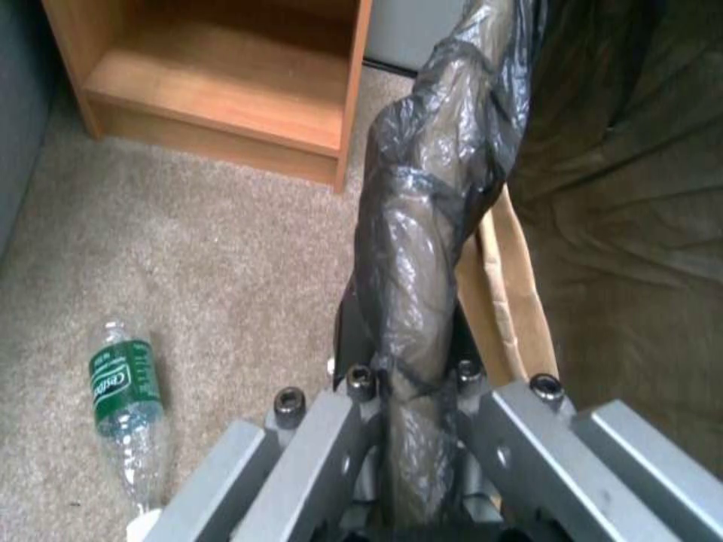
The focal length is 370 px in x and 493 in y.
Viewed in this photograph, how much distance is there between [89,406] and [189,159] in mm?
319

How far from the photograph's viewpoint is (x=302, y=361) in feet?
1.64

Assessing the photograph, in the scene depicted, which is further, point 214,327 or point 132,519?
point 214,327

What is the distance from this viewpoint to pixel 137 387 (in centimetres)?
39.8

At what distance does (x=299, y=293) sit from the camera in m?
0.55

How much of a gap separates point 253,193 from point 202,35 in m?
0.24

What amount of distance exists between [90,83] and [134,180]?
0.12 metres

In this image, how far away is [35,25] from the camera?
0.55 meters

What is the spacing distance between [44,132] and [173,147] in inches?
7.36

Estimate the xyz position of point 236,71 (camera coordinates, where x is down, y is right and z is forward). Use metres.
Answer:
(-0.260, -0.209, 0.630)

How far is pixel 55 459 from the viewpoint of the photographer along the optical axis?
15.73 inches

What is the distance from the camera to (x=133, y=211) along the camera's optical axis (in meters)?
0.55

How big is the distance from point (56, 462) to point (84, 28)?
1.469 feet

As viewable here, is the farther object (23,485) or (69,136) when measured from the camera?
(69,136)

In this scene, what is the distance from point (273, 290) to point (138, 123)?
0.30 m

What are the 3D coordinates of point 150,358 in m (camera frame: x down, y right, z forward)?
(0.073, -0.240, 0.425)

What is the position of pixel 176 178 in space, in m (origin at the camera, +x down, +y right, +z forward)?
(-0.116, -0.292, 0.594)

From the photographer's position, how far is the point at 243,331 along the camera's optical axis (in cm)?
50.8

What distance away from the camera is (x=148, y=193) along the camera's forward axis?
1.876 feet

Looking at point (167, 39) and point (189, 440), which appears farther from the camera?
point (167, 39)

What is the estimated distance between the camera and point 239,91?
61.0cm
